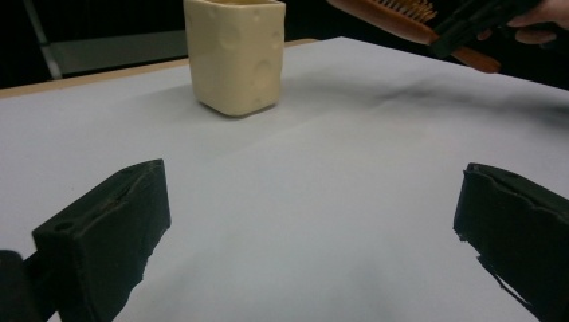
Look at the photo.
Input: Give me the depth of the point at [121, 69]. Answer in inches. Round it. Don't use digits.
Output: sixty-two inches
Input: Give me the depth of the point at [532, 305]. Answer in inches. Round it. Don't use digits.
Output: three inches
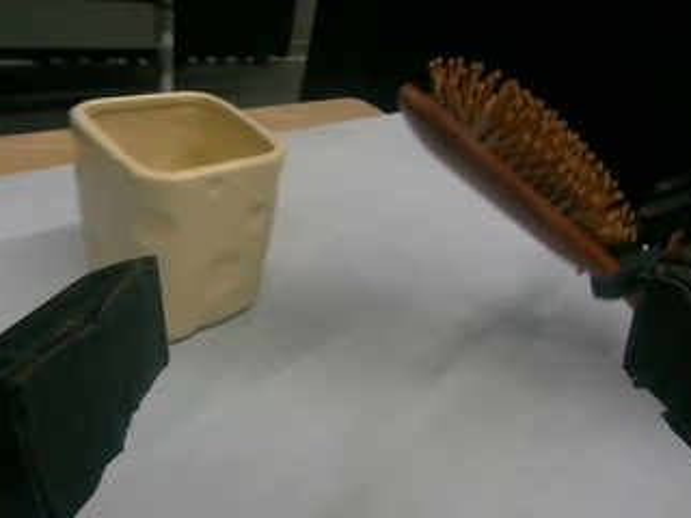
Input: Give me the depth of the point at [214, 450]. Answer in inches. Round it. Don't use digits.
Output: nine inches
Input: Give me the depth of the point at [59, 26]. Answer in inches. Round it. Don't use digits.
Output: fifty-six inches
